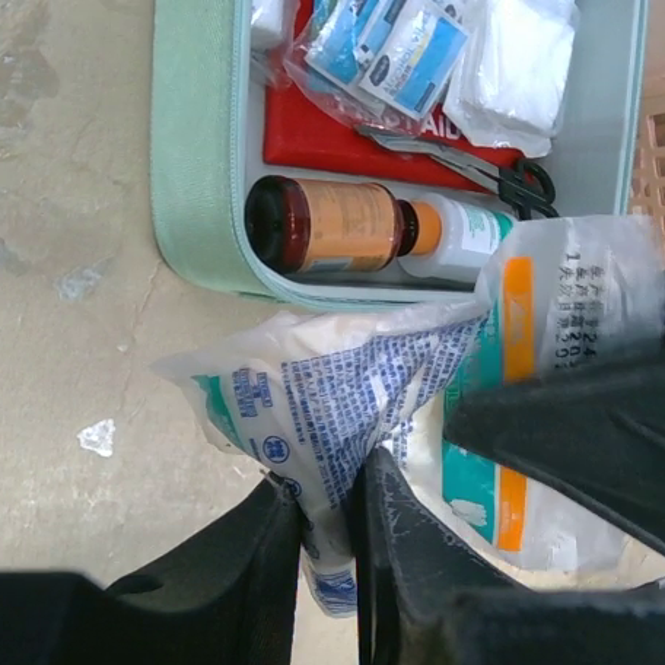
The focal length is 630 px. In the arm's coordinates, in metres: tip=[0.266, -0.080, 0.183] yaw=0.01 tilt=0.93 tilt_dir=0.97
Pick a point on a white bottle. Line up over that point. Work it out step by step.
White bottle: at (461, 234)
Spot straight below the gripper: (121, 374)
Gap right in the picture ≈ 0.162 m
Gap up in the picture ≈ 0.068 m
Picture right, in the arm's axes = (cos(yaw), sin(yaw)) = (cos(0.01), sin(0.01)) = (1.000, 0.010)
Picture up, in the arm's axes = (-sin(yaw), cos(yaw)) = (-0.010, 1.000)
Move = gap right × picture right + gap up × picture up = 0.162 × (1.000, 0.010) + 0.068 × (-0.010, 1.000) = (0.161, 0.070) m
Goal = tip + move = (0.266, -0.080) + (0.161, 0.070) = (0.427, -0.010) m
Length of the move = √(0.161² + 0.070²) = 0.176 m
Already lined up (within 0.02 m)? 0.176 ≥ 0.02, so no
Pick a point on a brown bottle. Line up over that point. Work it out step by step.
Brown bottle: at (327, 226)
Spot straight below the gripper: (121, 374)
Gap right in the picture ≈ 0.076 m
Gap up in the picture ≈ 0.067 m
Picture right, in the arm's axes = (cos(yaw), sin(yaw)) = (cos(0.01), sin(0.01)) = (1.000, 0.010)
Picture up, in the arm's axes = (-sin(yaw), cos(yaw)) = (-0.010, 1.000)
Move = gap right × picture right + gap up × picture up = 0.076 × (1.000, 0.010) + 0.067 × (-0.010, 1.000) = (0.075, 0.068) m
Goal = tip + move = (0.266, -0.080) + (0.075, 0.068) = (0.341, -0.012) m
Length of the move = √(0.075² + 0.068²) = 0.101 m
Already lined up (within 0.02 m)? 0.101 ≥ 0.02, so no
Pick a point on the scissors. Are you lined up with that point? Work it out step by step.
Scissors: at (521, 183)
Spot straight below the gripper: (121, 374)
Gap right in the picture ≈ 0.226 m
Gap up in the picture ≈ 0.104 m
Picture right, in the arm's axes = (cos(yaw), sin(yaw)) = (cos(0.01), sin(0.01)) = (1.000, 0.010)
Picture up, in the arm's axes = (-sin(yaw), cos(yaw)) = (-0.010, 1.000)
Move = gap right × picture right + gap up × picture up = 0.226 × (1.000, 0.010) + 0.104 × (-0.010, 1.000) = (0.225, 0.106) m
Goal = tip + move = (0.266, -0.080) + (0.225, 0.106) = (0.491, 0.026) m
Length of the move = √(0.225² + 0.106²) = 0.249 m
Lined up (within 0.02 m)? 0.249 ≥ 0.02, so no
